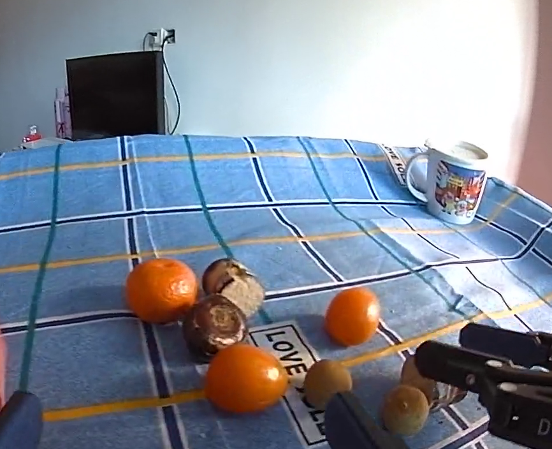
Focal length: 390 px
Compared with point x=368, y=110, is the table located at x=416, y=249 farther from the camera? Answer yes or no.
no
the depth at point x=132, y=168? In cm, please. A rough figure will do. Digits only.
41
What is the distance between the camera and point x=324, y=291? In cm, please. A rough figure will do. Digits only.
30
